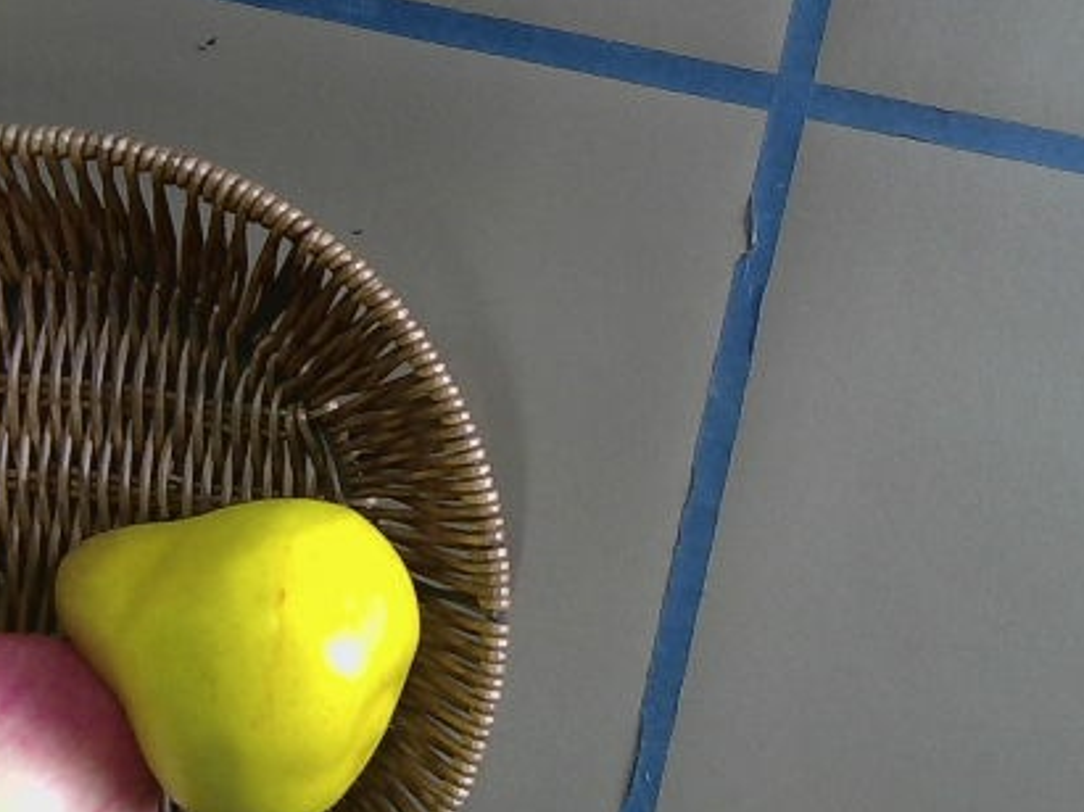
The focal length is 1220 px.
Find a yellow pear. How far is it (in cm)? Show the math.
Location: (254, 626)
Endpoints: (131, 722), (396, 554)
Size in the image = √((396 − 131)² + (722 − 554)²) = 314 px
Real size ≈ 6.8 cm
Depth = focal length × real size / size in the image = 1220 × 6.8 / 314 = 26.4 cm
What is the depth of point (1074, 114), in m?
0.33
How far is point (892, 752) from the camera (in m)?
0.34
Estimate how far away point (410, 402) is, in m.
0.30
